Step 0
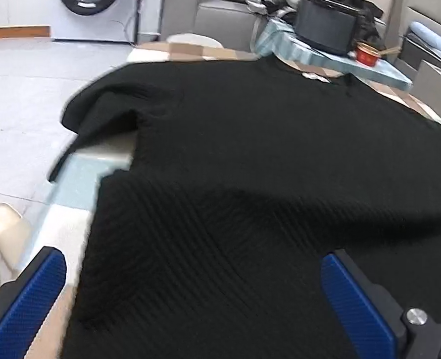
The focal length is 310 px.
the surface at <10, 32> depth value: 210.3 cm
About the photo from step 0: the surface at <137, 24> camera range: 213.6 cm
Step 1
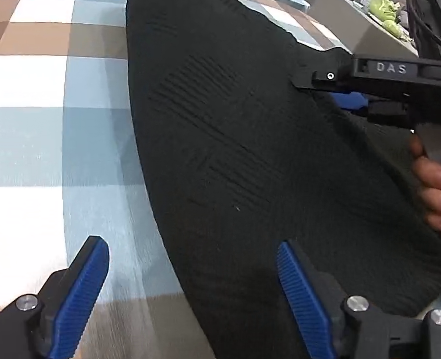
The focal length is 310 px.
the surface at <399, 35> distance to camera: 97.7 cm
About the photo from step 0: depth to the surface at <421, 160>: 41.2 cm
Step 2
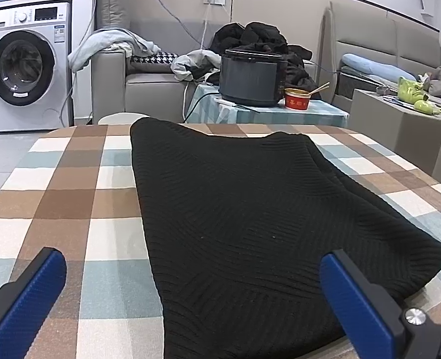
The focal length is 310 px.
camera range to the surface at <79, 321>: 20.0 cm
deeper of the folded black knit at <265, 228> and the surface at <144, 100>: The surface at <144, 100>
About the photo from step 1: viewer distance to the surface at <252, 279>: 14.9 cm
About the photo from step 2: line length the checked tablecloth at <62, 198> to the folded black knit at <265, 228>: 25.1 cm
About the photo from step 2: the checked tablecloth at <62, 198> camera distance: 35.2 cm
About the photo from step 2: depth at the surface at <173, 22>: 248.7 cm
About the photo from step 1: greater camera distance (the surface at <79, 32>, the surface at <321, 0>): The surface at <321, 0>
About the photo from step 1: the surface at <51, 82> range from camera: 20.9 cm
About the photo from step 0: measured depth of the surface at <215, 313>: 21.0 cm
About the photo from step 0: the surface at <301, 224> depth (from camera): 27.9 cm
